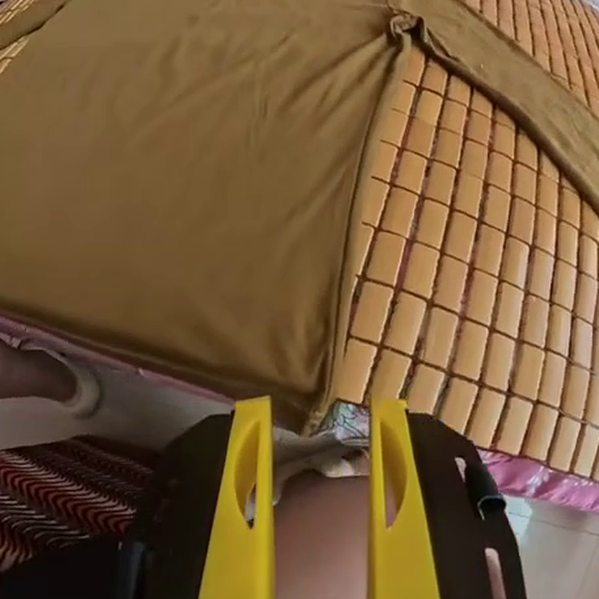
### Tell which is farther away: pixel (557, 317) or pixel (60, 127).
pixel (60, 127)

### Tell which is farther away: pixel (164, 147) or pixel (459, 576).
pixel (164, 147)

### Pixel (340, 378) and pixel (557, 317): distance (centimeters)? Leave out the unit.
17.3

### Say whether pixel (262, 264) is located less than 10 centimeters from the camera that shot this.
no

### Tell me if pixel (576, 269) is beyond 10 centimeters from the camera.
yes

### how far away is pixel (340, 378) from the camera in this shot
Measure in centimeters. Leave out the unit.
22.0

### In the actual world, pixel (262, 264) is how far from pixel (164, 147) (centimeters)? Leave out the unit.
13.2

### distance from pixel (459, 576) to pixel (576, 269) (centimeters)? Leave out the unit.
28.7

